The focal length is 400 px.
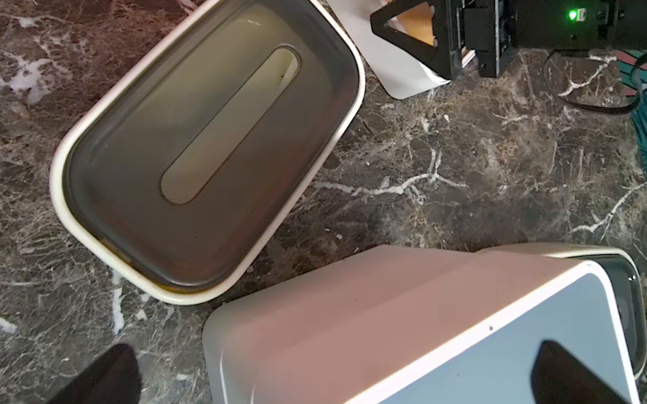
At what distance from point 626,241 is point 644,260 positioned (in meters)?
0.048

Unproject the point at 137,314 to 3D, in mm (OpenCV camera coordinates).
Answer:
(-122, 66, 282)

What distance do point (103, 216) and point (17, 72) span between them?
4.78 inches

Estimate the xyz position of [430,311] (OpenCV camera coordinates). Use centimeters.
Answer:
(5.0, 4.6, 19.6)

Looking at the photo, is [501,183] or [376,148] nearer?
[376,148]

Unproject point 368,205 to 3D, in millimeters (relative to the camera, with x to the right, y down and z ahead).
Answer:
(40, 0, 364)

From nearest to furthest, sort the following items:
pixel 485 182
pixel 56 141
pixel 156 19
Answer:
pixel 56 141, pixel 156 19, pixel 485 182

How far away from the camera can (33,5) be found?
25.1 cm

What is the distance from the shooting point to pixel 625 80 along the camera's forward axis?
0.628 metres

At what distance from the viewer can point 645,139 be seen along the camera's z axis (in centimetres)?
63.7

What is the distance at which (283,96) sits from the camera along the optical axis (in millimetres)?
259

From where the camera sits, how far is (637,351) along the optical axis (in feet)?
1.363

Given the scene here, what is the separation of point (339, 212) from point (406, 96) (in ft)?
0.391

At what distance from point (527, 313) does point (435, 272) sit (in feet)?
0.227

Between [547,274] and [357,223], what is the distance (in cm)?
17.6

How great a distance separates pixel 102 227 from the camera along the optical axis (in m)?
0.210

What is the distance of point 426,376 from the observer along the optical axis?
0.160m

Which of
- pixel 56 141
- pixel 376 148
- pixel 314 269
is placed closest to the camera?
pixel 56 141

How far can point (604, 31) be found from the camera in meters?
0.223

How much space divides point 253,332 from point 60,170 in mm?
126

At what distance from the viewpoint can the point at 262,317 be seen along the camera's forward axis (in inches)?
10.04

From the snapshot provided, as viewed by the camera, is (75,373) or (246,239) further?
(75,373)

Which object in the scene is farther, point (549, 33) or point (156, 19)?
point (156, 19)
